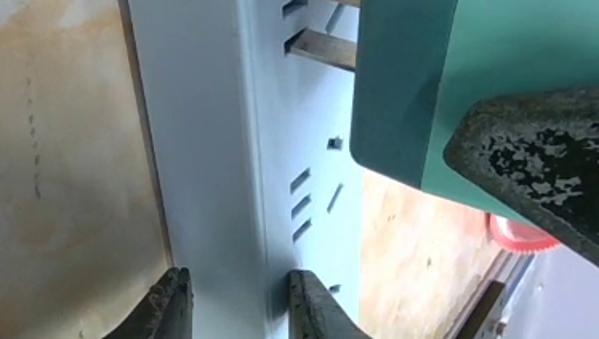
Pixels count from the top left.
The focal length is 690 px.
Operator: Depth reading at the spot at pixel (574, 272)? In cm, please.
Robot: 72.2
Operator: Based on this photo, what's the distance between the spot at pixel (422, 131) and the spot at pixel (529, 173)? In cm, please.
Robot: 1.8
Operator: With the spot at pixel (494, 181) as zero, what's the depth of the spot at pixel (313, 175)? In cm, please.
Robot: 4.7
